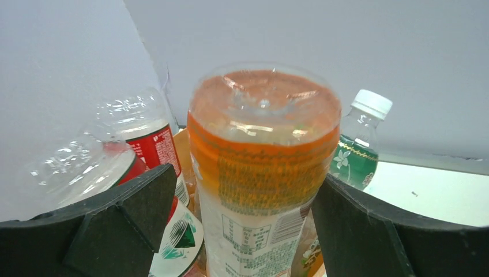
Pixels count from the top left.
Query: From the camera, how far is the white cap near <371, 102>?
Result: 20.2 centimetres
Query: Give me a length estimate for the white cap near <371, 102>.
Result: 2.8 centimetres
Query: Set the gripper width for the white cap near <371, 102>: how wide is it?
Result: 1.7 centimetres
